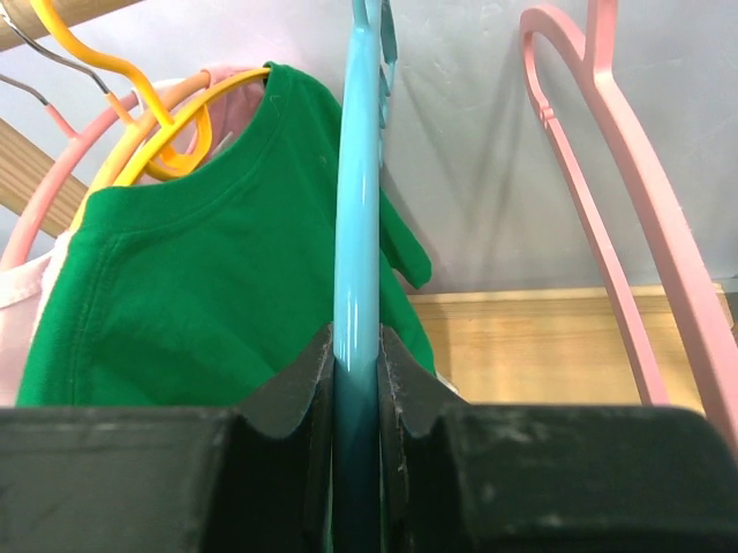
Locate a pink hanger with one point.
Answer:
(648, 184)

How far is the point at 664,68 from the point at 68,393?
18.60 inches

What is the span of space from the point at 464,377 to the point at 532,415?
60.6 centimetres

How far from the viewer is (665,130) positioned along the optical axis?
421 millimetres

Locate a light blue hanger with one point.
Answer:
(355, 230)

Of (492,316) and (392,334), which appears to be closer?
(392,334)

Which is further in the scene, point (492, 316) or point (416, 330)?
point (492, 316)

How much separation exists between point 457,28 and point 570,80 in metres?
0.111

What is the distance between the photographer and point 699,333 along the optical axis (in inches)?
4.53

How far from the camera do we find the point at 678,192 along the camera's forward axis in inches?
18.86

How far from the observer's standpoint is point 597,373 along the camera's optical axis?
1.838 feet

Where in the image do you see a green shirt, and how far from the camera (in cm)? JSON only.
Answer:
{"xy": [196, 288], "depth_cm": 23.5}

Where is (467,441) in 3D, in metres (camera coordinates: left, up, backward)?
(-0.008, -0.012, -0.033)

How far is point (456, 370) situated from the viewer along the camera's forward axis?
62.4cm

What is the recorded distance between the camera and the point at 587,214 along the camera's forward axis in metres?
0.263

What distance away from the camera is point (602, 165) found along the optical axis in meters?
0.462

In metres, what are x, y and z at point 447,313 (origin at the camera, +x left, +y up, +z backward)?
(-0.124, -0.047, -0.659)

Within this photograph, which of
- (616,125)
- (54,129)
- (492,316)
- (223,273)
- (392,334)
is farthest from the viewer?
(492,316)

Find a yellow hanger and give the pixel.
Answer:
[138,138]

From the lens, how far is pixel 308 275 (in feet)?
1.134

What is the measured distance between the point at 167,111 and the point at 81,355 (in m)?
0.141
